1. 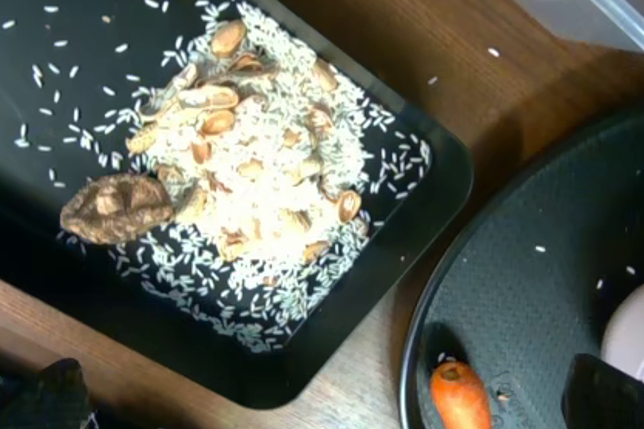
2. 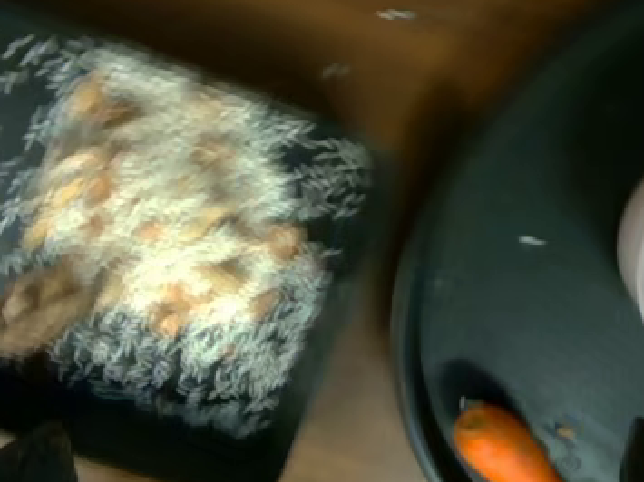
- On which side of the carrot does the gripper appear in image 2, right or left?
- left
